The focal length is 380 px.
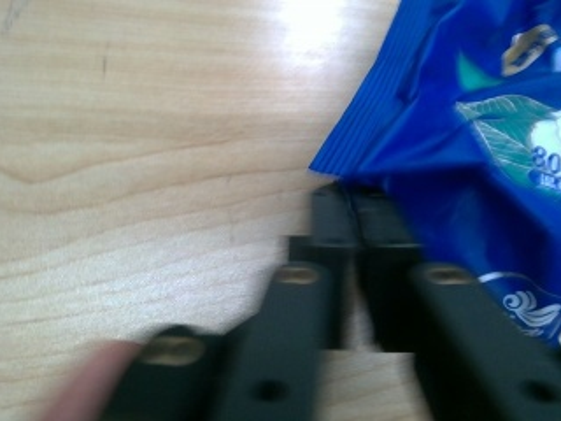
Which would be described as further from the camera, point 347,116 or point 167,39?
point 167,39

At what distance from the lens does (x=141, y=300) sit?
106mm

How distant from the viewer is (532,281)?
0.095 metres

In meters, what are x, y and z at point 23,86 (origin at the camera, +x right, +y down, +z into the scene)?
(-0.087, -0.042, 0.136)

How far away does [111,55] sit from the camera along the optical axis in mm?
147

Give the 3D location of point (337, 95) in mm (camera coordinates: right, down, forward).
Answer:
(23, -45, 149)

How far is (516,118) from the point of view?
0.116 metres

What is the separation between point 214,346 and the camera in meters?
0.062

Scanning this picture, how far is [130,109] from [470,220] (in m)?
0.116

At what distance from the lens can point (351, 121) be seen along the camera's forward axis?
4.53 inches

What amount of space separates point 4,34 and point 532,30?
197 millimetres

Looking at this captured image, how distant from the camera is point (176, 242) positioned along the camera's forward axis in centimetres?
11.4

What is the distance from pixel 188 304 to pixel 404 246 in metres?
0.061

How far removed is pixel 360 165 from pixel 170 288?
62 mm

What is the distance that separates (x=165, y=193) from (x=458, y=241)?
88 millimetres

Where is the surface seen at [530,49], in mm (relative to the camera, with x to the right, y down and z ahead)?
(94, -60, 135)

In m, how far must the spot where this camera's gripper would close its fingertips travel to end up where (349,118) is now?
0.031

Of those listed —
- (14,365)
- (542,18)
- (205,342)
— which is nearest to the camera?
(205,342)

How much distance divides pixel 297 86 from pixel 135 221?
0.258 ft

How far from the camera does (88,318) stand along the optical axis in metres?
0.102

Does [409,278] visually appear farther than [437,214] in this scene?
No

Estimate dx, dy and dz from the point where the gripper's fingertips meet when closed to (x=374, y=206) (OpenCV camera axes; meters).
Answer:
(0.006, -0.003, -0.016)

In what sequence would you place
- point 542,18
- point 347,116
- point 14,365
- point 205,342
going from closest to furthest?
point 205,342, point 14,365, point 347,116, point 542,18

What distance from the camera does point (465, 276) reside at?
0.070 meters

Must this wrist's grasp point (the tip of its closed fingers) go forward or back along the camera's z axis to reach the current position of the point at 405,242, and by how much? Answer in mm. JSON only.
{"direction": "back", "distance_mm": 33}

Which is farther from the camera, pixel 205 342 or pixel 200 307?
pixel 200 307

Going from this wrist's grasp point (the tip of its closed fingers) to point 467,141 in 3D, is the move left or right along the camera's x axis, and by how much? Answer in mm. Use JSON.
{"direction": "right", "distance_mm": 37}
